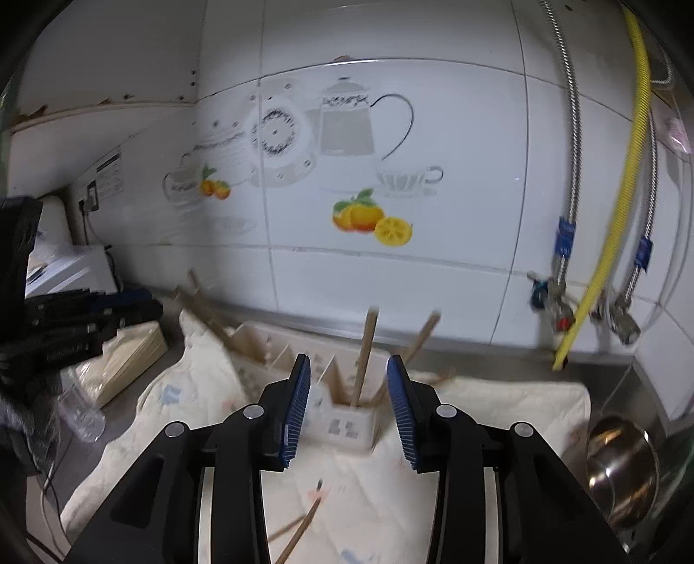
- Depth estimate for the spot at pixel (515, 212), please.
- The spot at pixel (515, 212) sits 0.255 metres from the camera.
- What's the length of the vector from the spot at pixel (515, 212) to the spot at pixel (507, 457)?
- Straight-line distance, the spot at pixel (515, 212) to the spot at pixel (507, 457): 0.288 metres.
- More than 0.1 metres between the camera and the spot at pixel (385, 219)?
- Yes
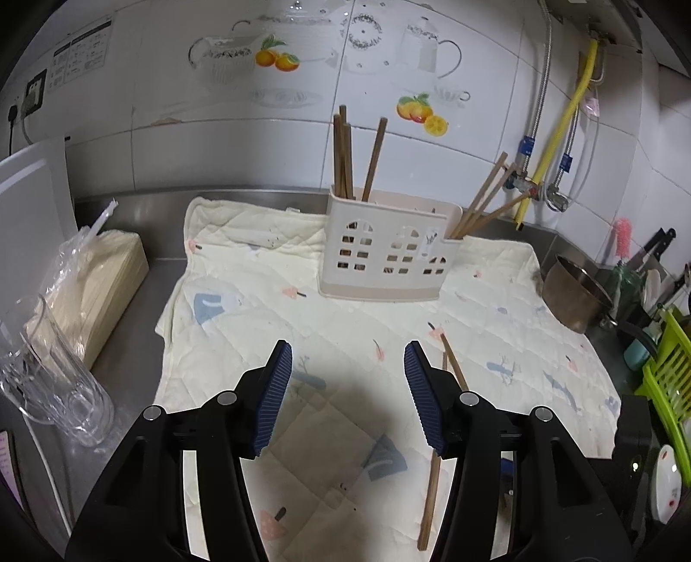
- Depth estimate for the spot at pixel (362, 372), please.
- The spot at pixel (362, 372) sits 0.278 metres from the camera.
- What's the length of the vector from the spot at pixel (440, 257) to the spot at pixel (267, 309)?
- Straight-line distance, the spot at pixel (440, 257) to the spot at pixel (267, 309): 0.246 metres.
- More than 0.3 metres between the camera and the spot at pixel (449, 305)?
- Yes
